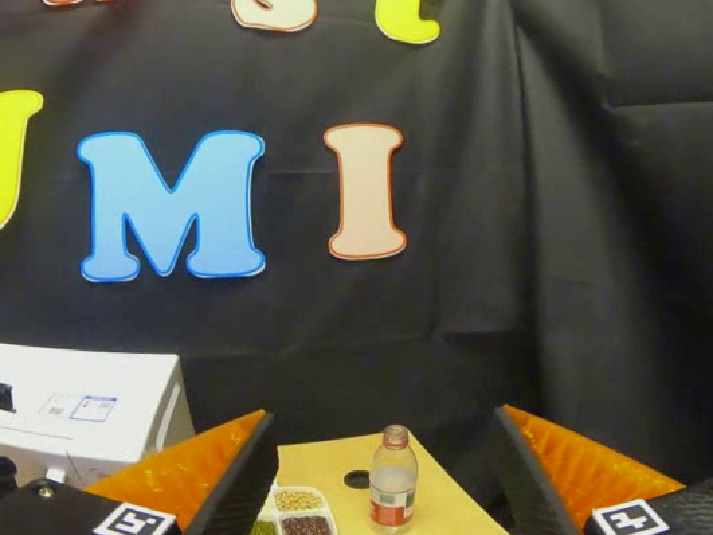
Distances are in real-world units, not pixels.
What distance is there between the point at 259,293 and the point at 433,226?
14.66 inches

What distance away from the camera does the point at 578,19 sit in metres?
0.591

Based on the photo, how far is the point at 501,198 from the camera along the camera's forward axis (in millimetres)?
814

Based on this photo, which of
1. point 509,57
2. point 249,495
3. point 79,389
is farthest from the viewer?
point 509,57

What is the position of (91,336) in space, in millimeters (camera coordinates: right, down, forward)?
(-486, 153, 672)

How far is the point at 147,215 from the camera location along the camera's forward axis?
0.679 metres

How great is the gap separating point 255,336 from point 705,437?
0.805 m

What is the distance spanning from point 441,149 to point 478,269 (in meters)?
0.287

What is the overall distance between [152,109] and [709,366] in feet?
3.355

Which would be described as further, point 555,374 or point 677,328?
point 555,374

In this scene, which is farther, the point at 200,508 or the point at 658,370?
the point at 658,370

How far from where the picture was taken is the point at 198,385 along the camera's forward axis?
745 mm

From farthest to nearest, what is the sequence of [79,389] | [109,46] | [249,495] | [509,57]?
[509,57] → [109,46] → [79,389] → [249,495]

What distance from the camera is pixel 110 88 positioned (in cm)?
61.3

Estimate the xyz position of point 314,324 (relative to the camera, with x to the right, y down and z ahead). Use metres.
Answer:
(-0.079, 0.123, 0.802)

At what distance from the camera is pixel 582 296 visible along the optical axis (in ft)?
2.170

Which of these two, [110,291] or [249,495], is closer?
[249,495]

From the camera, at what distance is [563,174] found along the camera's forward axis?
0.688 m

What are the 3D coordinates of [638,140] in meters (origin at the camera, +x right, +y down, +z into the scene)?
(0.427, -0.212, 0.521)

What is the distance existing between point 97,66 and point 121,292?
1.537 ft

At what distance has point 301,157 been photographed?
752mm

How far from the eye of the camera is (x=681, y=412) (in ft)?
1.622

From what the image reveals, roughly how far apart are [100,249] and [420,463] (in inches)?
27.45
